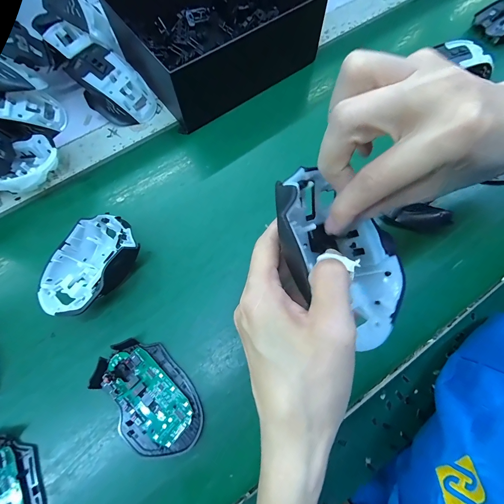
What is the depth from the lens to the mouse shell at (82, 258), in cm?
29.4
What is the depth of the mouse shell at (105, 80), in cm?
36.6
